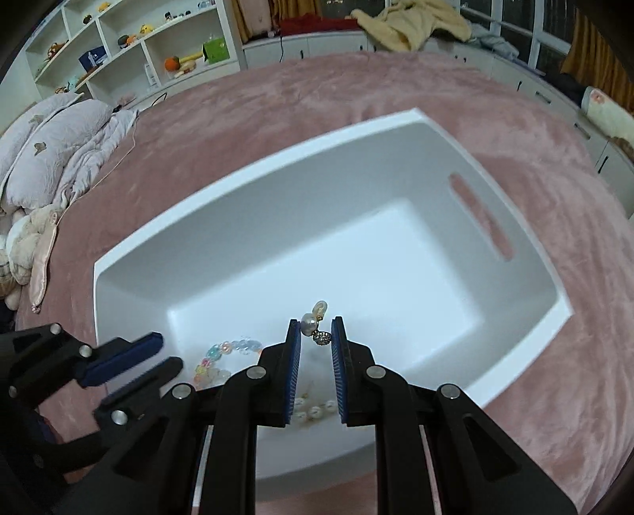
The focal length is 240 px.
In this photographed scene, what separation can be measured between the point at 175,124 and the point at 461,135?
27.68 inches

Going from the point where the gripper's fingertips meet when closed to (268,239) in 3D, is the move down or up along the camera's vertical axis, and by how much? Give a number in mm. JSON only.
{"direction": "up", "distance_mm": 56}

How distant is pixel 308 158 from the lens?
14.6 cm

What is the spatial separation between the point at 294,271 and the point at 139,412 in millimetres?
173

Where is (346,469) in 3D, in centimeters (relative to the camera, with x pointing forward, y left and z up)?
(7.6, -1.3, -9.0)

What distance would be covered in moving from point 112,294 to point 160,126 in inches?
27.35

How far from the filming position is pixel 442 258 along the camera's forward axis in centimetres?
20.7

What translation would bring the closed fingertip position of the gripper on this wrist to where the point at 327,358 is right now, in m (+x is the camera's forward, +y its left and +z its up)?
(0.060, -0.008, -0.042)

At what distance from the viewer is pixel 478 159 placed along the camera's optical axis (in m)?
0.255

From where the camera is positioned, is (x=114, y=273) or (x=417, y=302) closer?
(x=114, y=273)

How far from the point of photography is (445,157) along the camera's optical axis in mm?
151

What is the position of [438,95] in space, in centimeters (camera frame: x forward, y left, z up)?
(30.9, -21.0, 29.1)

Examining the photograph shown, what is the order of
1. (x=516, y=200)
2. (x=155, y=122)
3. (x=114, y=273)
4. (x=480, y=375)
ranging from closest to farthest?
1. (x=480, y=375)
2. (x=114, y=273)
3. (x=516, y=200)
4. (x=155, y=122)

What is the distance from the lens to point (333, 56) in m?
0.674

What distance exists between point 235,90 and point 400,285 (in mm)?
724

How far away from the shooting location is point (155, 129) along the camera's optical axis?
0.558m

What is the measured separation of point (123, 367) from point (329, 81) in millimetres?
677

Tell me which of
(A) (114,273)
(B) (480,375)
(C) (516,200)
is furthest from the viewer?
(C) (516,200)

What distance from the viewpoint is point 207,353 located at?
199mm

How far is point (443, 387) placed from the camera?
0.221 feet

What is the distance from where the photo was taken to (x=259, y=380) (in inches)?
2.91

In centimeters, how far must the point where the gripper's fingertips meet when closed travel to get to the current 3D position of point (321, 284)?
8.8

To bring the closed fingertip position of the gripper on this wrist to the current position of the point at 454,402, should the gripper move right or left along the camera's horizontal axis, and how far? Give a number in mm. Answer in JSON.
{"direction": "right", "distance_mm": 43}

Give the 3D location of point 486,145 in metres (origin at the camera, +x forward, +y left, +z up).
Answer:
(0.268, -0.255, 0.177)

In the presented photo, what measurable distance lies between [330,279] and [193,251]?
11.9 centimetres

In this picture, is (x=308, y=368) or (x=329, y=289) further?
(x=329, y=289)

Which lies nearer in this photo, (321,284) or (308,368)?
(308,368)
